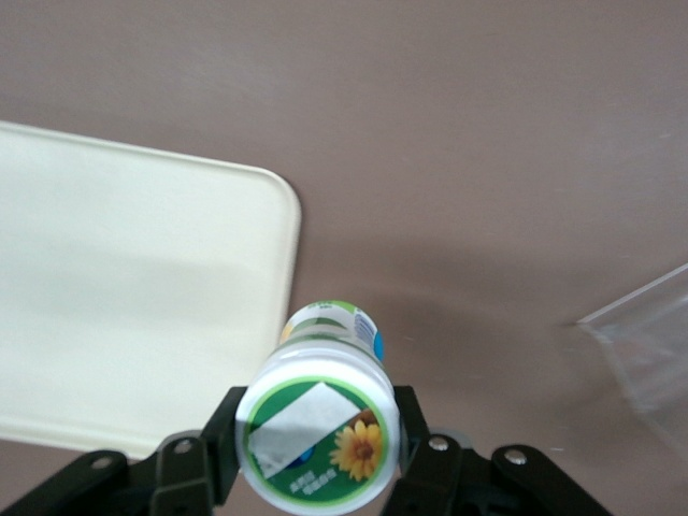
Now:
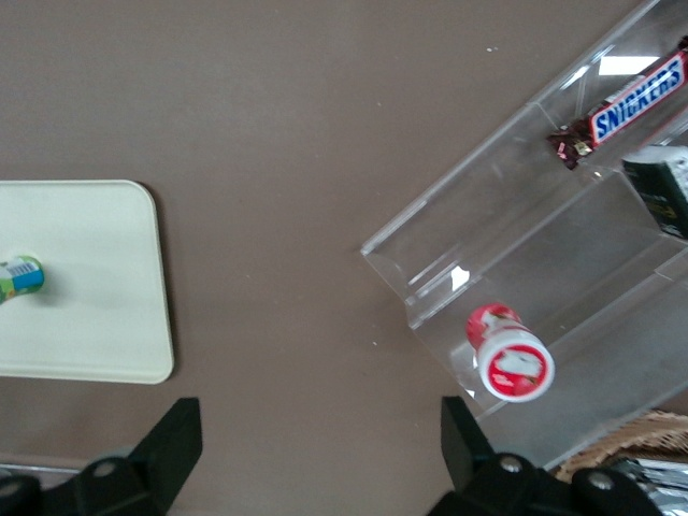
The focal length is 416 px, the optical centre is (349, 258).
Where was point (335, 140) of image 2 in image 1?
[588, 173]
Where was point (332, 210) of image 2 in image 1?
[555, 267]
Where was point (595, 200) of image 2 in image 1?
out of view
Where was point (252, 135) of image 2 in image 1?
[471, 143]
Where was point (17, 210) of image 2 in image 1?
[60, 184]
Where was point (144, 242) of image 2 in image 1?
[263, 267]
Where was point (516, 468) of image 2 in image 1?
on the gripper
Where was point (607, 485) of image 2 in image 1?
on the gripper
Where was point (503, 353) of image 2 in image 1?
out of view
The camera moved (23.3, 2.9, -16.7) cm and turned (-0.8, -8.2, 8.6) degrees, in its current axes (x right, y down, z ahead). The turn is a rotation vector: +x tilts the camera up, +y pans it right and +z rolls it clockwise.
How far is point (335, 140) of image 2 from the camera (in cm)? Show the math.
Match in image 1: (588, 173)
Lens distortion: small
Without the rotation = (588, 173) rotated by (0.8, 8.2, -8.6) degrees = (658, 115)
Shift in x = 658 - 335 = 323 px
Pixels from centre = 658 - 349 = 309 px
Depth = (focal length × move right - pixels from centre × move ahead) / shift = (416 × 23.3 - 309 × (-16.7)) / 323 = (9692.8 - (-5160.3)) / 323 = 14853.1 / 323 = 46.0 cm
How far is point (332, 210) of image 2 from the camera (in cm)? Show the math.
Match in image 1: (555, 267)
Lens distortion: small
Without the rotation = (555, 267) rotated by (0.8, 8.2, -8.6) degrees = (634, 223)
Shift in x = 634 - 332 = 302 px
Pixels from centre = 634 - 349 = 285 px
Depth = (focal length × move right - pixels from centre × move ahead) / shift = (416 × 23.3 - 285 × (-16.7)) / 302 = (9692.8 - (-4759.5)) / 302 = 14452.3 / 302 = 47.9 cm
